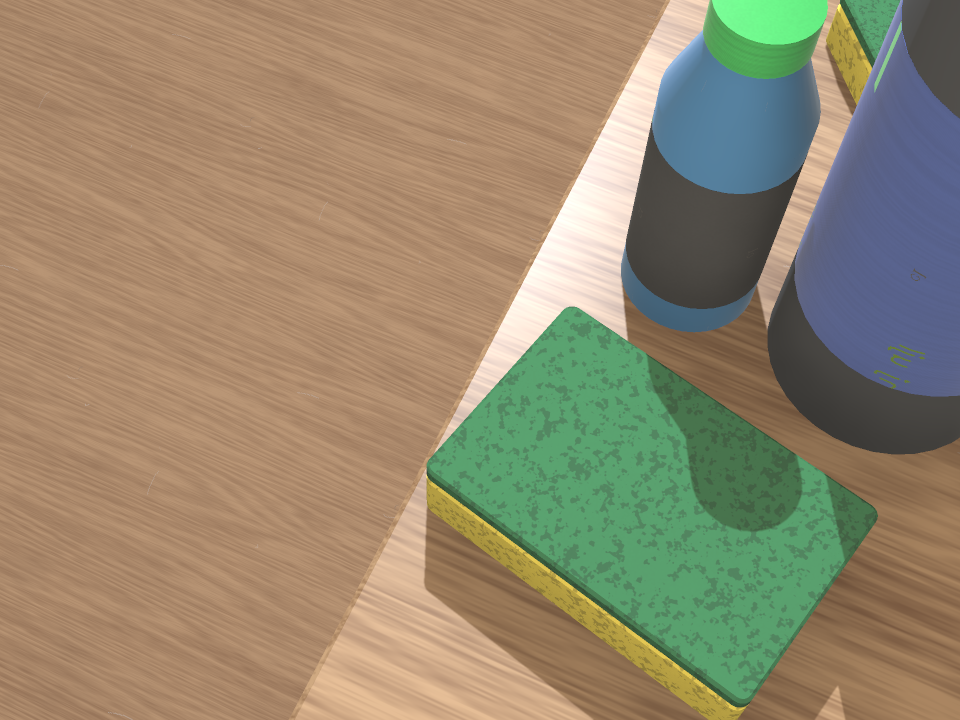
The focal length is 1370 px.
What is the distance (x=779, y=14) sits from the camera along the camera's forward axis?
352 millimetres

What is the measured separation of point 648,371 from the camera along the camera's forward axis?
0.415 meters

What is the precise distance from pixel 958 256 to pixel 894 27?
0.194ft

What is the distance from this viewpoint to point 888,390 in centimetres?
40.4

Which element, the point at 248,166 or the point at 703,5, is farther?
the point at 248,166

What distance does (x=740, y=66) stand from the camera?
0.356 meters

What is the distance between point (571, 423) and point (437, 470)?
1.67 inches

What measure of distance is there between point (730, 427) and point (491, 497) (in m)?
0.075

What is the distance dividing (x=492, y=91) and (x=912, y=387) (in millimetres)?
1333

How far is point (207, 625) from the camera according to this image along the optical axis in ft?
4.420

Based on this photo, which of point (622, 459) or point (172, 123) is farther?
point (172, 123)

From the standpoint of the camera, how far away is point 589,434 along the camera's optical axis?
404 millimetres

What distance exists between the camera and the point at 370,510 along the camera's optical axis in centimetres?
141.1

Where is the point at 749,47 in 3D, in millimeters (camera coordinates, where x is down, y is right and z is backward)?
(-79, 69, -349)

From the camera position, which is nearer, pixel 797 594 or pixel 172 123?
pixel 797 594

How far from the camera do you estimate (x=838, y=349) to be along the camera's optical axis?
1.327 ft

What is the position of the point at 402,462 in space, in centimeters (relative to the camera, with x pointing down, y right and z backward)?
(10.7, -8.1, -143.8)
